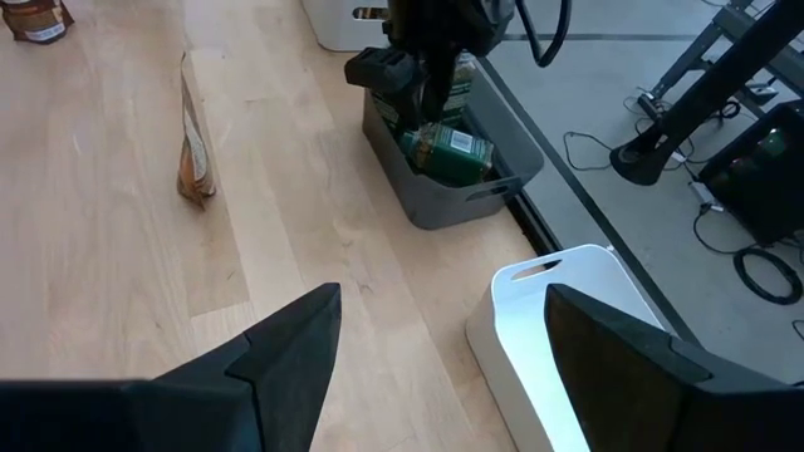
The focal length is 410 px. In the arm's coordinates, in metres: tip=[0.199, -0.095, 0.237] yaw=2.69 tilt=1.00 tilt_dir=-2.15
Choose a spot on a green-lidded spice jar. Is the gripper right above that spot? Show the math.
Green-lidded spice jar: pixel (450, 155)
Where the gripper would land: (352, 442)
Error right in the image ≈ 0.082 m
Error up in the image ≈ 0.276 m
Image right, in the arm's axes = (cos(yaw), sin(yaw)) = (cos(2.69), sin(2.69)) = (-0.900, 0.436)
Image up, in the arm's axes = (-sin(yaw), cos(yaw)) = (-0.436, -0.900)
Move = error right × image right + error up × image up = 0.082 × (-0.900, 0.436) + 0.276 × (-0.436, -0.900) = (-0.194, -0.213) m
New position = tip + move = (0.199, -0.095) + (-0.194, -0.213) = (0.005, -0.308) m
Distance to move = √((-0.194)² + (-0.213)²) = 0.288 m
Lined up (within 0.02 m)? 0.288 ≥ 0.02, so no
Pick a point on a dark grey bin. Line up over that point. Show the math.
Dark grey bin: pixel (440, 206)
Where the gripper would land: (352, 442)
Error right in the image ≈ 0.067 m
Error up in the image ≈ 0.205 m
Image right, in the arm's axes = (cos(yaw), sin(yaw)) = (cos(2.69), sin(2.69)) = (-0.900, 0.436)
Image up, in the arm's axes = (-sin(yaw), cos(yaw)) = (-0.436, -0.900)
Move = error right × image right + error up × image up = 0.067 × (-0.900, 0.436) + 0.205 × (-0.436, -0.900) = (-0.150, -0.155) m
New position = tip + move = (0.199, -0.095) + (-0.150, -0.155) = (0.049, -0.250) m
Distance to move = √((-0.150)² + (-0.155)²) = 0.216 m
Lined up before moving (within 0.02 m)? 0.216 ≥ 0.02, so no
